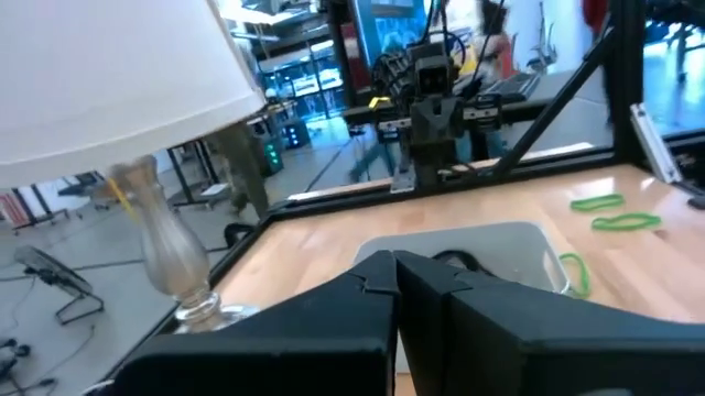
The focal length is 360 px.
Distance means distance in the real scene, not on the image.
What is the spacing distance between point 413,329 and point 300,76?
4.777 meters

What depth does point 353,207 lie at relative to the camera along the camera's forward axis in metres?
0.776

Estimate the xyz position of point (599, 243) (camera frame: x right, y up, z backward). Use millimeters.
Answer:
(308, -53, -446)

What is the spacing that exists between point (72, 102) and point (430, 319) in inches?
9.67

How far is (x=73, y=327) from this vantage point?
7.714ft

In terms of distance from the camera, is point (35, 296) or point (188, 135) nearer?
point (188, 135)

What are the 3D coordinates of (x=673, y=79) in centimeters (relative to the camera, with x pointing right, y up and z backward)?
(309.4, 118.8, -343.3)

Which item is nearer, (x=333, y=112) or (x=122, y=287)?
(x=122, y=287)

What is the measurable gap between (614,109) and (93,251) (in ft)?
14.118

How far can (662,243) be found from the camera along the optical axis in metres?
0.416

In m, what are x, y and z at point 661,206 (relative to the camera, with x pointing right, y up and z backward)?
(0.426, -0.006, -0.491)

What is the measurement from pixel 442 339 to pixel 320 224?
0.673 meters

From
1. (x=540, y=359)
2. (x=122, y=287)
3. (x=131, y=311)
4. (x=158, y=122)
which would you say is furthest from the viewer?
(x=122, y=287)

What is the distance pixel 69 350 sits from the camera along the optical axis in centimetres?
210.3

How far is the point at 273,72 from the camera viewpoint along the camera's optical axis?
14.999 feet

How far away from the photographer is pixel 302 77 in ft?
14.827

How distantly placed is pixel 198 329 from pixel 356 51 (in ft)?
3.818

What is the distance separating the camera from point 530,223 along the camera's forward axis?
369 millimetres

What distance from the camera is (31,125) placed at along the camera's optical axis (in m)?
0.206

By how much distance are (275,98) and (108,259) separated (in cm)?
263.9

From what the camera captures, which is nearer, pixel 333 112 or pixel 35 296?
pixel 35 296

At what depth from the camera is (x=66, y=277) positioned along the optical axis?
8.119 feet

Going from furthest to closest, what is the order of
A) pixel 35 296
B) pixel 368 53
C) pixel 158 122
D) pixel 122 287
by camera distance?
pixel 35 296 > pixel 122 287 > pixel 368 53 > pixel 158 122
